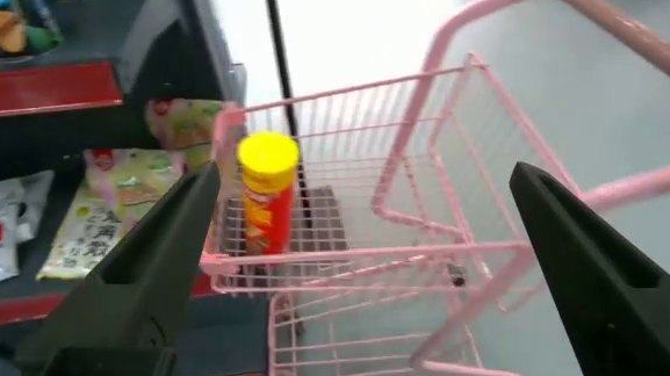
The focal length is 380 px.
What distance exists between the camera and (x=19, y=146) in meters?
0.771

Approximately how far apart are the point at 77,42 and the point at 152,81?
1.072ft

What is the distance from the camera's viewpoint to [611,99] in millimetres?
1897

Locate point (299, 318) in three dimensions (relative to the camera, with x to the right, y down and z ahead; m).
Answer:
(-0.101, 0.357, 1.034)

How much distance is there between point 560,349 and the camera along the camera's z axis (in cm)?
109.6

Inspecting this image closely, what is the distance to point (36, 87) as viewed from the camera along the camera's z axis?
0.365m

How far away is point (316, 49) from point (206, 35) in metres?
1.686

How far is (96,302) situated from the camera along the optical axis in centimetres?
6.8

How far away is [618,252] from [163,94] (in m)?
0.767

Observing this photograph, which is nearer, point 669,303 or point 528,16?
point 669,303

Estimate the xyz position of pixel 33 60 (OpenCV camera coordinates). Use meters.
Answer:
(-0.290, -0.122, 0.361)

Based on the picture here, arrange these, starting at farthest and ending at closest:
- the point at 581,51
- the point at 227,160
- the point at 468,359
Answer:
the point at 581,51 → the point at 468,359 → the point at 227,160

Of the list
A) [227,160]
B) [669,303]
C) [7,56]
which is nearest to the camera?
[669,303]

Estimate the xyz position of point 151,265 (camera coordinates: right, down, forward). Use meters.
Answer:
(-0.038, 0.016, 0.079)

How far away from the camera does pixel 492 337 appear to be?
1.126m

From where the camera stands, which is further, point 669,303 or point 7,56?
point 7,56

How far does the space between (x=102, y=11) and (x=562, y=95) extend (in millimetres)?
2073

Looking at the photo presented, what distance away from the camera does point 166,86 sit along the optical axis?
70.5 cm

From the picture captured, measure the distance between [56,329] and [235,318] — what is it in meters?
1.022

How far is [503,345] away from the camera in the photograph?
43.73 inches

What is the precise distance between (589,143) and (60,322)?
202.2 centimetres

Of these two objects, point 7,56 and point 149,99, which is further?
point 149,99

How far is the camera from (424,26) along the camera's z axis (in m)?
2.428
